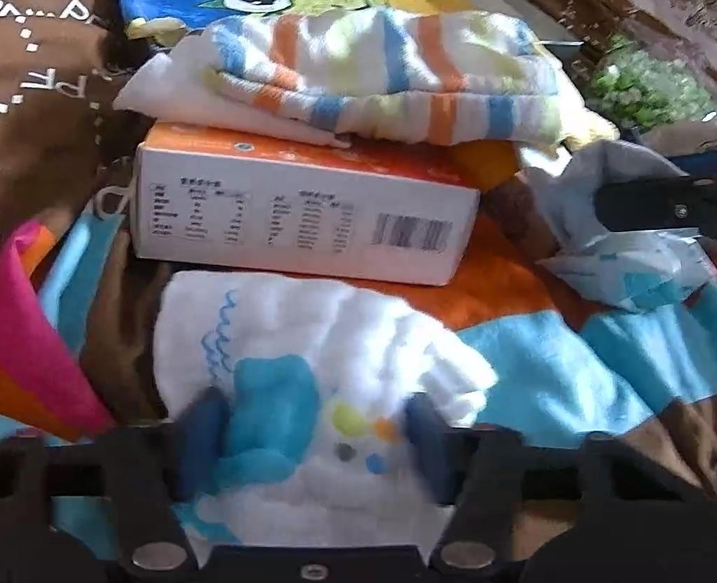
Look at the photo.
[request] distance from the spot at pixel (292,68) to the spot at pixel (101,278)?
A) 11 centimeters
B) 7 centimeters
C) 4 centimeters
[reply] A) 11 centimeters
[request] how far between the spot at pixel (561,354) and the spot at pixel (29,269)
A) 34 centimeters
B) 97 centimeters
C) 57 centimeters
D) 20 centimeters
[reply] D) 20 centimeters
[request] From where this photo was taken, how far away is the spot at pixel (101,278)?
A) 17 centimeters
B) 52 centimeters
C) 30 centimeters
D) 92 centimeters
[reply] A) 17 centimeters
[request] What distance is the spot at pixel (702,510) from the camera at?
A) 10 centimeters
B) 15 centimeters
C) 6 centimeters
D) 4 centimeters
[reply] C) 6 centimeters
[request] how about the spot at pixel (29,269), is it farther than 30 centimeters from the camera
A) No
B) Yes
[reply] A) No
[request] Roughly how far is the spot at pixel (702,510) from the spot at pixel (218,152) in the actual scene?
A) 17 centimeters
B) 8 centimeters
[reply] A) 17 centimeters
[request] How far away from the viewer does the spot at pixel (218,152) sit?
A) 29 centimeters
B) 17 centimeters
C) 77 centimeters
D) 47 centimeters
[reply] B) 17 centimeters
